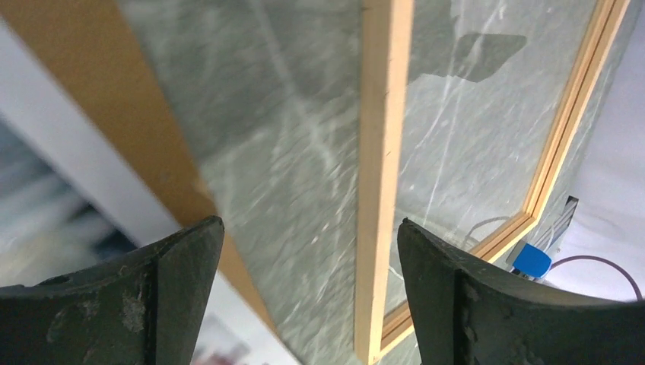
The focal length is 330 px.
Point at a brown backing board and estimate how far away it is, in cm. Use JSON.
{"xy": [74, 32], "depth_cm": 10.0}
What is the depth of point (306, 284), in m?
0.228
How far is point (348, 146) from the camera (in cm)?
19.6
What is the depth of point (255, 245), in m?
0.184
